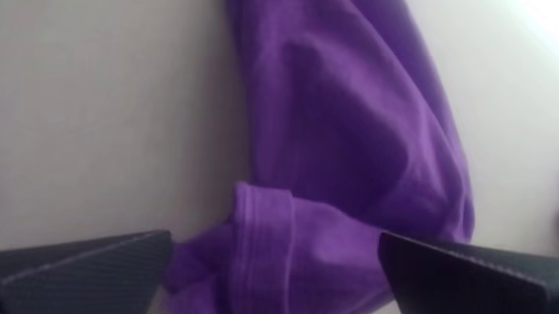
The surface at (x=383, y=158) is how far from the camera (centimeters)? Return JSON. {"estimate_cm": 16.9}
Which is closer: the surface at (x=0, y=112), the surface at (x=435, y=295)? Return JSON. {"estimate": "surface at (x=435, y=295)"}
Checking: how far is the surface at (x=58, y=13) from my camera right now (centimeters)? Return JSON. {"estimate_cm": 29.5}
